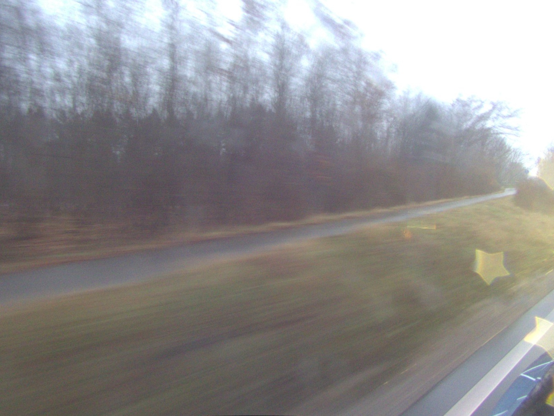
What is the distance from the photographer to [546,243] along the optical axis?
14345 mm

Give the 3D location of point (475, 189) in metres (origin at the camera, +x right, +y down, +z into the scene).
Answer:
(21.41, -1.95, 38.56)

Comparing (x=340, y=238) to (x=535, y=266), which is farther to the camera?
(x=535, y=266)

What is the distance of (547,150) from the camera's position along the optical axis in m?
40.6

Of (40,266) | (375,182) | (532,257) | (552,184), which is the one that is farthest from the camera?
(552,184)

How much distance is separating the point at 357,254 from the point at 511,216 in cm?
1616

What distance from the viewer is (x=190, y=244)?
23.3ft

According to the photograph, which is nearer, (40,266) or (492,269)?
(40,266)

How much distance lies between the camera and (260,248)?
19.8ft

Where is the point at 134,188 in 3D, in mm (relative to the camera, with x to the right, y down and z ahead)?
(-3477, -465, 8192)

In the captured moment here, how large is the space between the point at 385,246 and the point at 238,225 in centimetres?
357

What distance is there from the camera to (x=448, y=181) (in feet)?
101

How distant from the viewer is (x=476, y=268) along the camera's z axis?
7910 mm

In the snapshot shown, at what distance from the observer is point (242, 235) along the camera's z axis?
8.32 meters

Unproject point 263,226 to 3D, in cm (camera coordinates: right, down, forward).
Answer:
(-38, 47, 928)

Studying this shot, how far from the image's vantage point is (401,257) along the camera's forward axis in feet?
24.7

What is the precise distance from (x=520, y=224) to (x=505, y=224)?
91.1 inches

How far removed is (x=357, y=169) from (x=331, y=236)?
971 cm

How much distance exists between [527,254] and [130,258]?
11360mm

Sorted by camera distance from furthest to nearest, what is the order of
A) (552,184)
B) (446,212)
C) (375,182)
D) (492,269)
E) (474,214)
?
(552,184)
(375,182)
(474,214)
(446,212)
(492,269)

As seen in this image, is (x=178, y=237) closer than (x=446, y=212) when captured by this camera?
Yes

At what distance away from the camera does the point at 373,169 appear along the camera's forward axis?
58.5 ft

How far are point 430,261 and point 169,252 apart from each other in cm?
571
